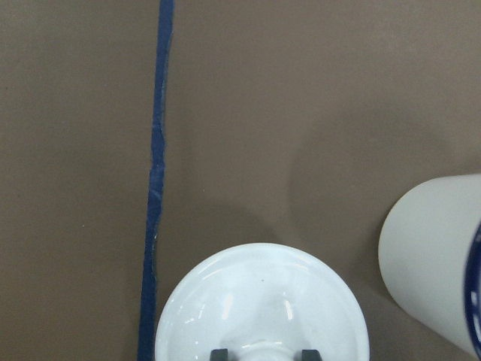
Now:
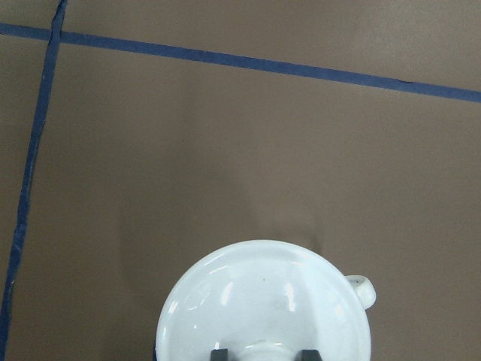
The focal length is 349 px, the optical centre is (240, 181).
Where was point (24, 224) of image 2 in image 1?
[161, 164]
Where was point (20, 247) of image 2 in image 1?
[160, 194]
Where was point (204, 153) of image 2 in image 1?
[374, 59]
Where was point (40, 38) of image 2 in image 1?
out of view
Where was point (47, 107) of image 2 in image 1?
[174, 16]
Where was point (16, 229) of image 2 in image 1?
[152, 170]
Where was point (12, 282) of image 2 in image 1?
[154, 237]
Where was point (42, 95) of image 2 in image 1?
[166, 1]
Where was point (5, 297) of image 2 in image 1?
[147, 256]
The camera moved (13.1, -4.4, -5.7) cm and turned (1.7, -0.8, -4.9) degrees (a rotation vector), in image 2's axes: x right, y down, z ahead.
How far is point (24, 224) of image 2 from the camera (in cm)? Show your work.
In image 1: (161, 164)
Lens distortion: small
With the camera's turn undone = (161, 164) rotated by (-1.7, 0.8, 4.9) degrees = (167, 168)
Shift in x = 167 - 24 = 143 px
Pixels from centre = 167 - 240 = -73 px
Depth = (focal length × move right - pixels from centre × move ahead) / shift = (349 × 13.1 - (-73) × (-5.7)) / 143 = (4571.9 - 416.1) / 143 = 4155.8 / 143 = 29.1 cm
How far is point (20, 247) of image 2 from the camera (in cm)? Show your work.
In image 1: (160, 194)
Lens distortion: small
With the camera's turn undone = (160, 194) rotated by (-1.7, 0.8, 4.9) degrees = (164, 198)
Shift in x = 164 - 20 = 144 px
Pixels from centre = 164 - 240 = -76 px
Depth = (focal length × move right - pixels from centre × move ahead) / shift = (349 × 13.1 - (-76) × (-5.7)) / 144 = (4571.9 - 433.2) / 144 = 4138.7 / 144 = 28.7 cm
